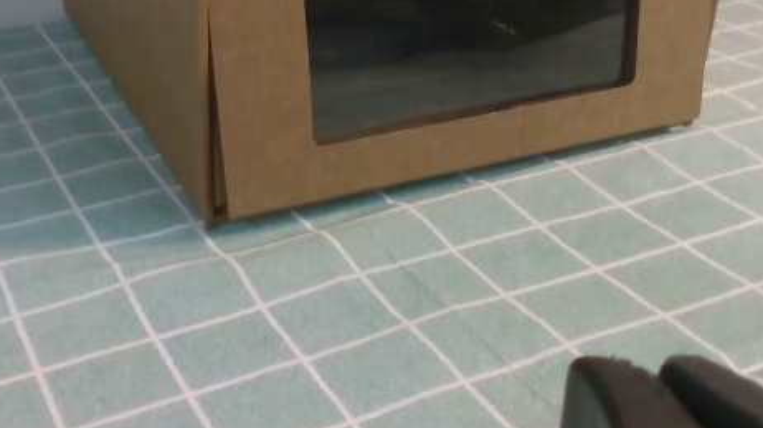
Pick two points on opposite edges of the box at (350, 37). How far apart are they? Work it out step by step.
True size ~ 36.6 cm
Endpoints: (82, 30), (708, 48)
Apparent size = sqrt((708 - 82)**2 + (48 - 30)**2) = 626 px
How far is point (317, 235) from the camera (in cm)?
45.5
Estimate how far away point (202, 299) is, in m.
0.413
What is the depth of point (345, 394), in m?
0.363
